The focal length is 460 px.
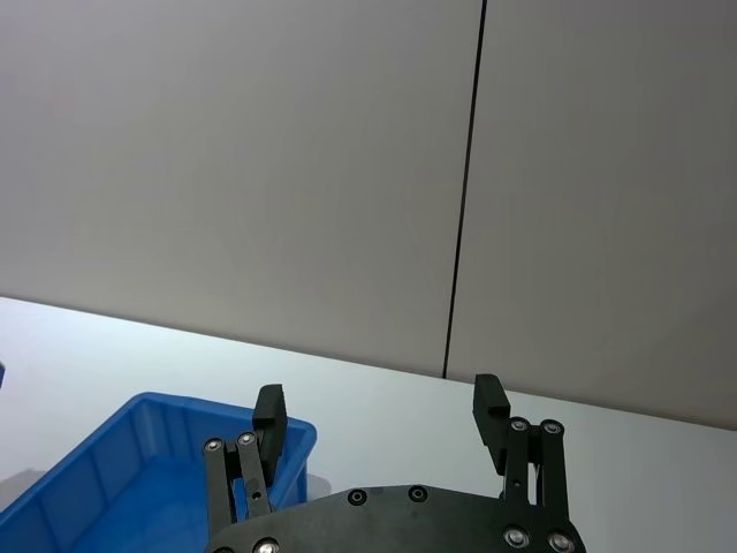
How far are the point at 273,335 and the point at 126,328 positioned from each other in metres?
0.221

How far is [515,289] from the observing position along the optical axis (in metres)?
0.503

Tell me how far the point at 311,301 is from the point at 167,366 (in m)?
0.202

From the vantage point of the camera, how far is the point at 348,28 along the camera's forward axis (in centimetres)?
46.1

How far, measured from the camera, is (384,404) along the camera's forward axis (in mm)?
521

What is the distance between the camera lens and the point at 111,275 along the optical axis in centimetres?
68.3

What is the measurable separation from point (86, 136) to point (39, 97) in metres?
0.086

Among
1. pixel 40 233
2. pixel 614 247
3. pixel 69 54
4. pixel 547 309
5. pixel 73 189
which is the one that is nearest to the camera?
pixel 614 247

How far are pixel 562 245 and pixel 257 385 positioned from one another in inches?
15.02

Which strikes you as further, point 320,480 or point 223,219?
point 223,219

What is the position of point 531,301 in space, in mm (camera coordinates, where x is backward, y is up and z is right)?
(-501, -27, 183)

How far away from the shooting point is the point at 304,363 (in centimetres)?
59.1

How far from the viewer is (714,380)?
18.50 inches

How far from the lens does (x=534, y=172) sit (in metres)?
0.453

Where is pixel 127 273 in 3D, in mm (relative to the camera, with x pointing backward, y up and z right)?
(-670, 5, -354)

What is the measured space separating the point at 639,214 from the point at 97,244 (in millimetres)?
704

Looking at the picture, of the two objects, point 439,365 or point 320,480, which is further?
point 439,365

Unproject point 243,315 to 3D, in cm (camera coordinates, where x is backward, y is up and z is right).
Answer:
(-63.2, -5.3, -17.0)

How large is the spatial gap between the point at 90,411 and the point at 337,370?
0.284 meters

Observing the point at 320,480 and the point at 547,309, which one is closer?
the point at 320,480

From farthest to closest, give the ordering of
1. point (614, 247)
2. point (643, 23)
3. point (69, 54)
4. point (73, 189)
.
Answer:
point (73, 189) > point (69, 54) > point (614, 247) > point (643, 23)

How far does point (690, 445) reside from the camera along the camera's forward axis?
46.3 centimetres

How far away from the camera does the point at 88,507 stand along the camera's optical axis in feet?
1.178
